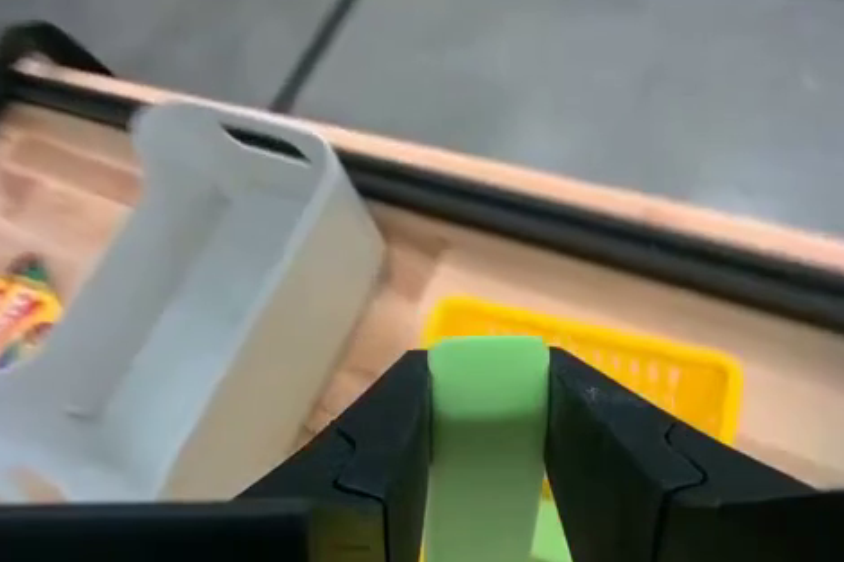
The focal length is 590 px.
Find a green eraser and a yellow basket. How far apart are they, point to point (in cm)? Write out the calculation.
Green eraser: at (487, 368), depth ≈ 9.7 cm
Yellow basket: at (683, 376), depth ≈ 20.7 cm
Difference in the image plane ≈ 8.1 cm
Depth difference = 20.7 - 9.7 = 11.0 cm
Straight-line distance = √(difference in the image plane² + depth difference²) = √(8.1² + 11.0²) = 13.7 cm
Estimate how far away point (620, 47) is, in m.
1.365
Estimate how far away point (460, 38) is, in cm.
152.4
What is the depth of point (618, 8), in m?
1.414
